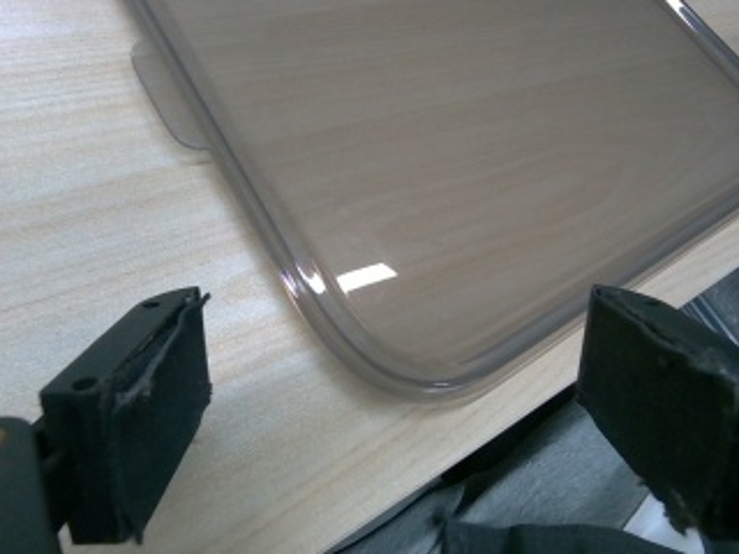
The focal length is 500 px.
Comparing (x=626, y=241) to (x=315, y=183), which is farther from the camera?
(x=626, y=241)

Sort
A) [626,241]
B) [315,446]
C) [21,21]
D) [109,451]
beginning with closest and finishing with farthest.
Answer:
[109,451], [315,446], [21,21], [626,241]

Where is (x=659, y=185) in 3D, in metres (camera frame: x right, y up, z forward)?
(0.132, 0.042, 0.231)

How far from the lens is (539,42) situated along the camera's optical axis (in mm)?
250

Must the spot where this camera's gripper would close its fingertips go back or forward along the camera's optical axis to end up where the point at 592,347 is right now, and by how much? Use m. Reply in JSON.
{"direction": "back", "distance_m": 0.020}

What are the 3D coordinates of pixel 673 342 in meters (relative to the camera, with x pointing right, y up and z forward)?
(0.045, -0.010, 0.075)

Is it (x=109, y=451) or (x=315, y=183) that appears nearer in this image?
(x=109, y=451)

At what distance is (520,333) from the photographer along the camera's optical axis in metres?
0.163

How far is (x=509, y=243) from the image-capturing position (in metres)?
0.179

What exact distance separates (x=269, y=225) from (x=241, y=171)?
0.020 m

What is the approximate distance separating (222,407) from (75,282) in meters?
0.047

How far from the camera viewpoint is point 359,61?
0.194 meters

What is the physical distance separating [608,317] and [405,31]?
6.71 inches

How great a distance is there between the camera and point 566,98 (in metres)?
0.236

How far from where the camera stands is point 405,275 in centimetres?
15.6

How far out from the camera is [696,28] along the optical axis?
33.0cm

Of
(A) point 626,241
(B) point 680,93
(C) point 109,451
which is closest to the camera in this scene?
(C) point 109,451

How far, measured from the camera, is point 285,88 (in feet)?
0.569

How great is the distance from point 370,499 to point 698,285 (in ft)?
0.554

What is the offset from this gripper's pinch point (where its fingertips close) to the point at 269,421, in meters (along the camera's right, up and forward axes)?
(-0.031, -0.028, 0.009)

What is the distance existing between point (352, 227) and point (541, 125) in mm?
112

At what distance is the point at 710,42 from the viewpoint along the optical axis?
12.89 inches

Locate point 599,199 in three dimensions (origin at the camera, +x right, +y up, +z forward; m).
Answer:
(0.095, 0.032, 0.210)

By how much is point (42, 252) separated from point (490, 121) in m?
0.167

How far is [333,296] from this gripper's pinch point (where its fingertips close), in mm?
35

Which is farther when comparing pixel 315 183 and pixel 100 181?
pixel 315 183

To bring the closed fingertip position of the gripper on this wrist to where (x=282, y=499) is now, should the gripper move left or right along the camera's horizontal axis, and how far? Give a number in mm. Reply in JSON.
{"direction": "left", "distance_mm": 27}
